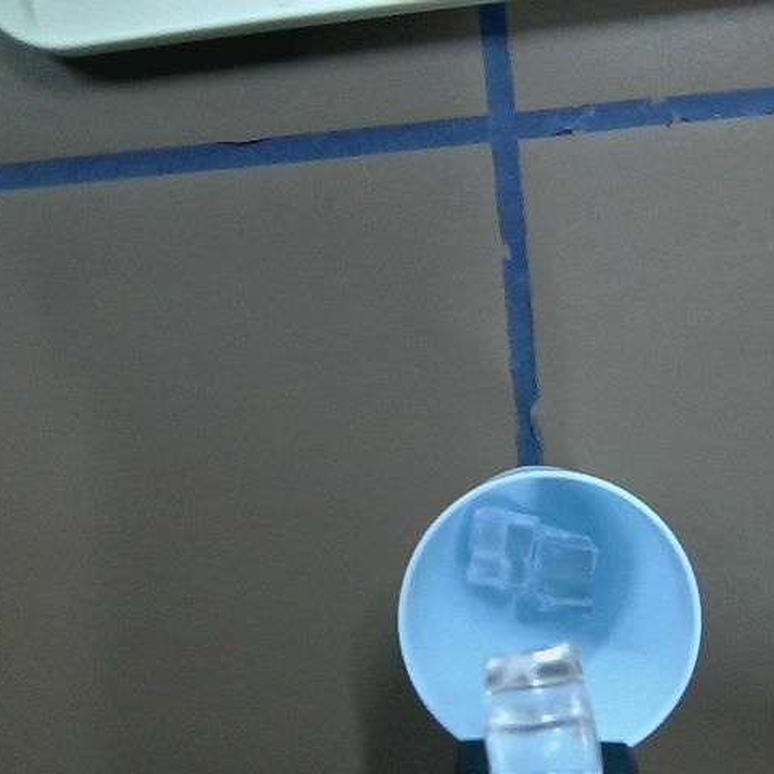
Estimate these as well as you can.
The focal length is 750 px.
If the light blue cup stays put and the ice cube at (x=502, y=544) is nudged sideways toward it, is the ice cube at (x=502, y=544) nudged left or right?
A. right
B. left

A

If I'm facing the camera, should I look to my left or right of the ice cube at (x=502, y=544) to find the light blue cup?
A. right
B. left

B

